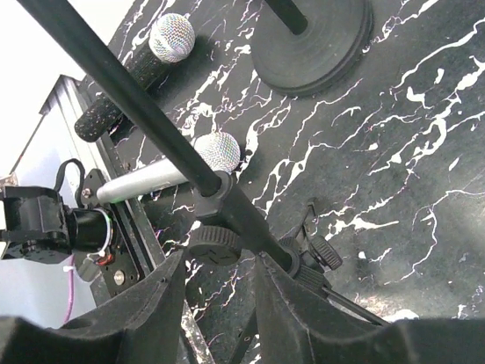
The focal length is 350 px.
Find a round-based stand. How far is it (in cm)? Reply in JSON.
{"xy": [297, 65], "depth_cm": 31.4}
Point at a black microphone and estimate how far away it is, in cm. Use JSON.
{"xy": [170, 44], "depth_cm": 38.8}
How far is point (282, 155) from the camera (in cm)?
33.7
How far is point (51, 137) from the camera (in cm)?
63.3
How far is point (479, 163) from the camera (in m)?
0.241
